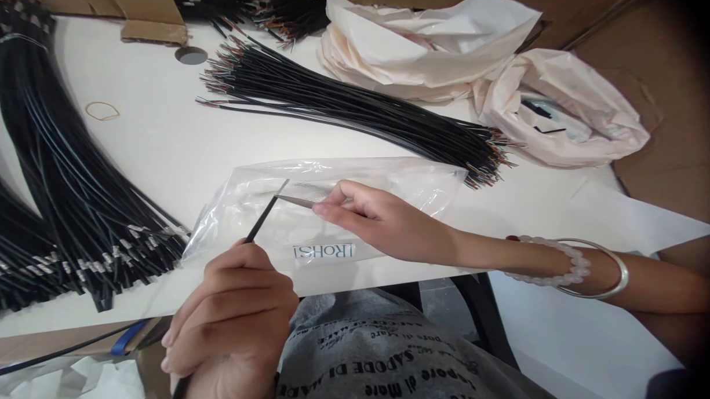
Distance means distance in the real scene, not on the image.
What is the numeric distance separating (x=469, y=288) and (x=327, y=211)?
1.486ft

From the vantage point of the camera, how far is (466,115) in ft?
1.322

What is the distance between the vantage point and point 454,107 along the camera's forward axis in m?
0.401

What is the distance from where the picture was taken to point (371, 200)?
0.136 metres

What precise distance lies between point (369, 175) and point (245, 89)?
28.2 cm

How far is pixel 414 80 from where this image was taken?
11.94 inches

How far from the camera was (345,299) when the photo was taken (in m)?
0.344

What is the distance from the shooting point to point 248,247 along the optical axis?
104 mm

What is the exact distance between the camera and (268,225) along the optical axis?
242 mm

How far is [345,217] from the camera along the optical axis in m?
0.139

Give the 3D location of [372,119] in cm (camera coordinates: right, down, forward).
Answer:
(2.7, -17.4, 31.2)

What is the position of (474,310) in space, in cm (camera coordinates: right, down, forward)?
(25.2, 31.7, 42.8)

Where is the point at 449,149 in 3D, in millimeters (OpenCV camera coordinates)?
(156, -112, 340)

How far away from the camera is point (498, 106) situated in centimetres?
35.4

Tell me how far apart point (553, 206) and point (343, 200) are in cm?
43.3

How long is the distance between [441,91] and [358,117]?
0.178 metres
